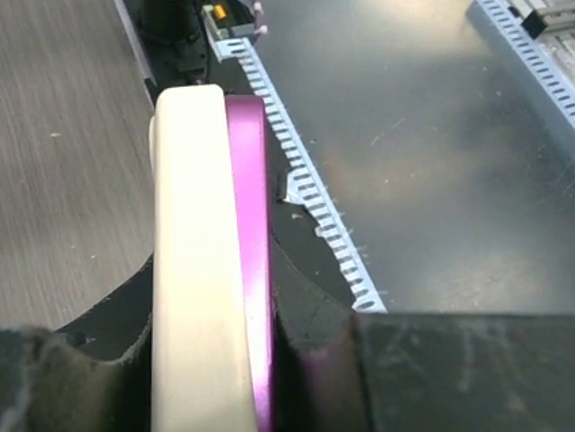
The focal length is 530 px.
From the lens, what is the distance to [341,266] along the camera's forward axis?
483mm

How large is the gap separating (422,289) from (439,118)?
0.667 ft

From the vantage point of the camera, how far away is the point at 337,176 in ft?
1.717

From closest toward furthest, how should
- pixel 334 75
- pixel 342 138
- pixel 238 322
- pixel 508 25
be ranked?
pixel 238 322 < pixel 342 138 < pixel 334 75 < pixel 508 25

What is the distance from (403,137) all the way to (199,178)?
51.9 centimetres

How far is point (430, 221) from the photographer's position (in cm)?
53.1

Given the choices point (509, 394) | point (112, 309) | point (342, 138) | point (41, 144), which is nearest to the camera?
point (509, 394)

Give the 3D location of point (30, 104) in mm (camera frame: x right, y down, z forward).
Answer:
(-238, -102, 465)

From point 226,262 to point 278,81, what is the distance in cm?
50.9

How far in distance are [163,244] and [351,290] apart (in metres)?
0.417

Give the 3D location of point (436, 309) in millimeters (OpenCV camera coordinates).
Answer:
(130, 82, 491)

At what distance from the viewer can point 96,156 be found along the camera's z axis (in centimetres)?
46.3

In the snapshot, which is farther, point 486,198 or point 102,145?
point 486,198

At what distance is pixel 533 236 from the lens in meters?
0.558

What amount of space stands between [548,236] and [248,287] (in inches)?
21.91

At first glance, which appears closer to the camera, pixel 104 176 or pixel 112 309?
pixel 112 309

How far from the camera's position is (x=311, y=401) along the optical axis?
0.055 m

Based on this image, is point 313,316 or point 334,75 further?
point 334,75

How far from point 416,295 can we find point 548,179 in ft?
0.745

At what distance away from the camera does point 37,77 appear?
47.9 centimetres

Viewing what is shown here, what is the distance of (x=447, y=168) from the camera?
56.6 cm

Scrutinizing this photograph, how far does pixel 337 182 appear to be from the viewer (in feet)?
1.709

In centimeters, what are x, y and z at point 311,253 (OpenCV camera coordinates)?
(2.1, 3.3, 47.9)
